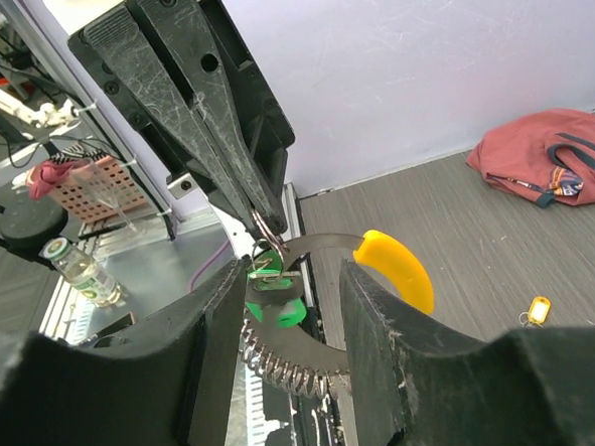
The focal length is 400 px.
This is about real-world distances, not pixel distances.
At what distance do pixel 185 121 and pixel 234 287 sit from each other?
0.281ft

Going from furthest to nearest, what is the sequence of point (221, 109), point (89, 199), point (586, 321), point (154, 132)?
point (89, 199)
point (586, 321)
point (154, 132)
point (221, 109)

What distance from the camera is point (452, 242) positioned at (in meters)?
0.687

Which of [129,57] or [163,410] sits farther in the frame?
[129,57]

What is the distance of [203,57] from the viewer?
0.565 feet

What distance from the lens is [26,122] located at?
115.8cm

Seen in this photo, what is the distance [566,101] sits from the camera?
33.15 inches

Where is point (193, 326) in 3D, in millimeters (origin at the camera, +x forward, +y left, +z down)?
(83, 22, 22)

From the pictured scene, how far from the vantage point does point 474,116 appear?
0.846 meters

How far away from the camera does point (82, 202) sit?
0.969m

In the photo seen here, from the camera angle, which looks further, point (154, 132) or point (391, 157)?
point (391, 157)

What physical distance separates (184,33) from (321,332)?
54.7 cm

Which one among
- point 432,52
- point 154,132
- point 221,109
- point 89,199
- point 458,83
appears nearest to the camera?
point 221,109

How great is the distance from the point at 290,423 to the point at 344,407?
8.1 centimetres

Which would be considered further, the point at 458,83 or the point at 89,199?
the point at 89,199

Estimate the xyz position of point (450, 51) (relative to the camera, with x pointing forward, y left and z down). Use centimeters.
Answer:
(74.2, -29.0, -32.4)

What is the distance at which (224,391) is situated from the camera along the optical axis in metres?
0.105

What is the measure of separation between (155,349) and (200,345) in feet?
0.057

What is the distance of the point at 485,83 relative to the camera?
0.794 m

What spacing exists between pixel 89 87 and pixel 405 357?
2.581 feet

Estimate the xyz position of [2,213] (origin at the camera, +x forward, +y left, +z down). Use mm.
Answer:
(1530, 1154, -36)

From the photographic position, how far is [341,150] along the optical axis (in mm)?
871

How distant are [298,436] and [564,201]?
57.0 centimetres
